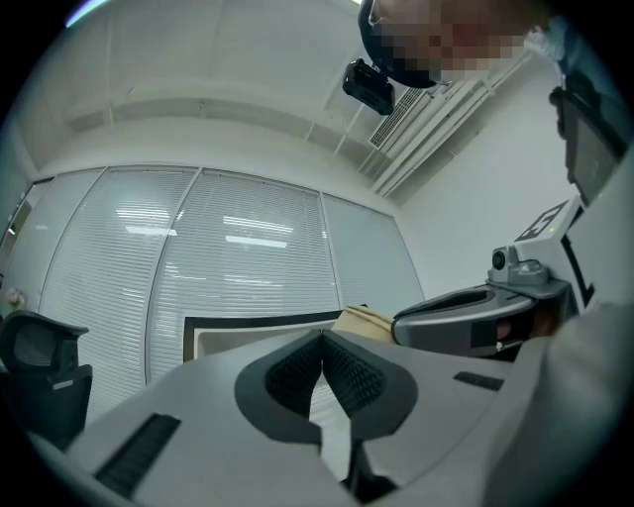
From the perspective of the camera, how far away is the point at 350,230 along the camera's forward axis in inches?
52.15

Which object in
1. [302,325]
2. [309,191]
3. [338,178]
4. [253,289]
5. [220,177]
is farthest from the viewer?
[338,178]

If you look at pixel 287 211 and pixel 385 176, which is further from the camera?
pixel 385 176

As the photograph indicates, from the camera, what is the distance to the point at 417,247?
1.634 m

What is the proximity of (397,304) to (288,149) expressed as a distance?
6.723 feet

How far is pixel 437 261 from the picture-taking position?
55.02 inches

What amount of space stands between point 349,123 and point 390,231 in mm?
1533

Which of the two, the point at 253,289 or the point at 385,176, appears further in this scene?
the point at 385,176

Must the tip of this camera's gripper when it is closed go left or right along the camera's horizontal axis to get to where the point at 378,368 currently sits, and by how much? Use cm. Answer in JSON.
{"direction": "right", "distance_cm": 1.8}

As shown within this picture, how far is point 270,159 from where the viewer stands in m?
1.350

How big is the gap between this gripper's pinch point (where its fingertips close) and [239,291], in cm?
77.4

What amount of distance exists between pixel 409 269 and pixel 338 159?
1.751 m

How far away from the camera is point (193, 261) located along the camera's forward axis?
27.06 inches

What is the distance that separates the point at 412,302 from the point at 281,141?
93.45 inches

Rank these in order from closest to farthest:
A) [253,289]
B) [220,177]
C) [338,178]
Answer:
1. [253,289]
2. [220,177]
3. [338,178]

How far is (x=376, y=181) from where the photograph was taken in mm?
1834

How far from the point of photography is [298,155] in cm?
157.7

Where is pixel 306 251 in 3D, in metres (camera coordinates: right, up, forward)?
(-0.087, 0.029, 1.034)

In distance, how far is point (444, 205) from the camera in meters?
1.394

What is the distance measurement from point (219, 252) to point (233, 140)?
141.1cm

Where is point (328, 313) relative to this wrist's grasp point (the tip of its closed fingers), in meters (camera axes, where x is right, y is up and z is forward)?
(0.017, -0.100, 0.269)

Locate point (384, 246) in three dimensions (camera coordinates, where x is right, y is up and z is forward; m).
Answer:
(0.667, 0.093, 1.447)

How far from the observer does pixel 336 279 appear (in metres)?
1.008

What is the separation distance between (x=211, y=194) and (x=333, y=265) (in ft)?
3.414

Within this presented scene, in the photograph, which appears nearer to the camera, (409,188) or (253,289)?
(253,289)

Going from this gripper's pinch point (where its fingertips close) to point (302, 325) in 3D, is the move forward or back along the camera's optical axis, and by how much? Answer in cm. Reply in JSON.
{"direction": "forward", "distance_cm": 22.1}

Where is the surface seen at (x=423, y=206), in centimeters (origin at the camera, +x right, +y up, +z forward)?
(132.8, 62.3, 163.4)
